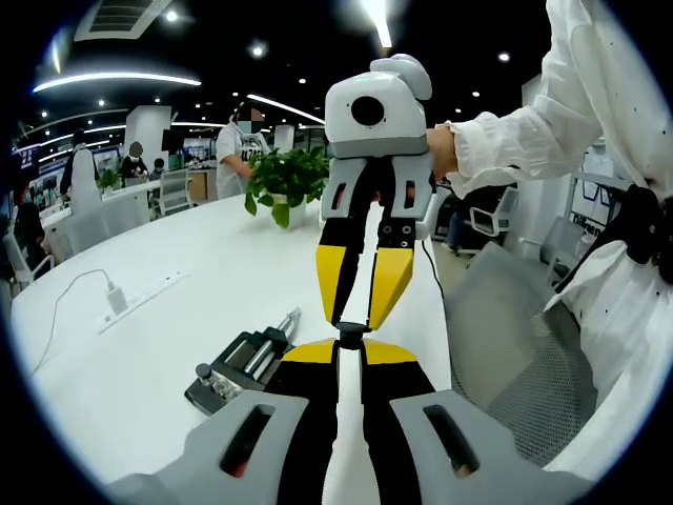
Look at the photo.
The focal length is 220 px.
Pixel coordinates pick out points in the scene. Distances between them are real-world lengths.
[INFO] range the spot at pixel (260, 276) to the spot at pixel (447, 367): 43 centimeters
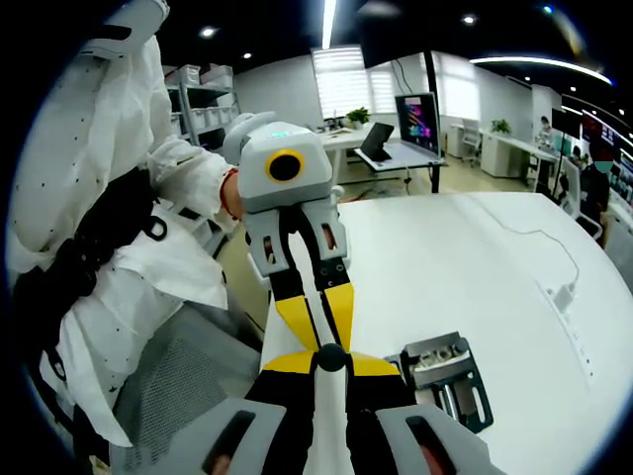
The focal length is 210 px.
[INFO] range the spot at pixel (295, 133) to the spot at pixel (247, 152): 4 centimeters
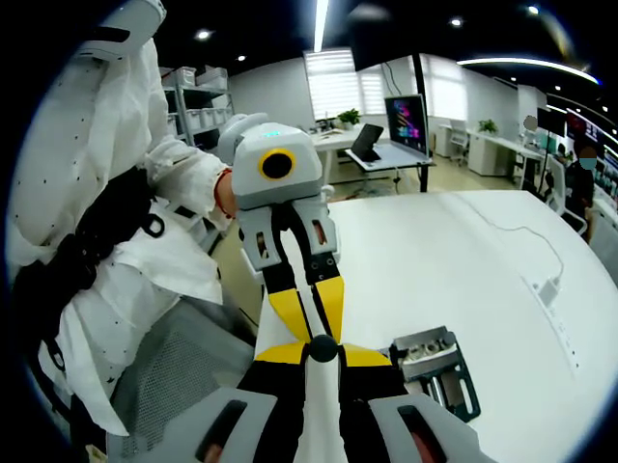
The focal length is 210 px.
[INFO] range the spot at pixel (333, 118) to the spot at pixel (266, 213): 409 centimeters
